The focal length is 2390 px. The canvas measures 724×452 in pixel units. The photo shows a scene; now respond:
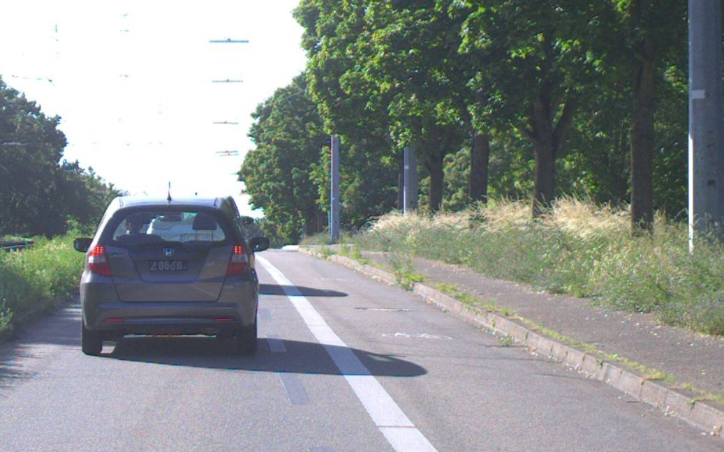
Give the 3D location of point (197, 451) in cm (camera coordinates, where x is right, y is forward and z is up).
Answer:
(-96, 1403, -132)

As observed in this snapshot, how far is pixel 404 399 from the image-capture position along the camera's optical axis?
1790 cm

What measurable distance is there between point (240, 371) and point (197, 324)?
1133mm

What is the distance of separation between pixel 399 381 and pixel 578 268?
49.0 feet

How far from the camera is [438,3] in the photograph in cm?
4647

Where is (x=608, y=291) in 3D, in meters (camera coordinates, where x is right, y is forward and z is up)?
(3.34, 32.71, -0.89)

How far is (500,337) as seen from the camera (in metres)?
26.6

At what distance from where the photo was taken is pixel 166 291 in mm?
21385

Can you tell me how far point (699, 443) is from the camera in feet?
50.5

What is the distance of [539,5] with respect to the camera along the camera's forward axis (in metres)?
34.4

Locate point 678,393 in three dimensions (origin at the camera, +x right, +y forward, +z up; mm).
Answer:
(2389, 18198, -1254)

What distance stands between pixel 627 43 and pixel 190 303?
1620 cm

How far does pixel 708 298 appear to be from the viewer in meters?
25.2

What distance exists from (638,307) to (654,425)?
41.8ft

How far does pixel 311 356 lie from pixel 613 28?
14794 mm

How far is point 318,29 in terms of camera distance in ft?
236

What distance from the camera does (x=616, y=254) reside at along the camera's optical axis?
35.4 meters
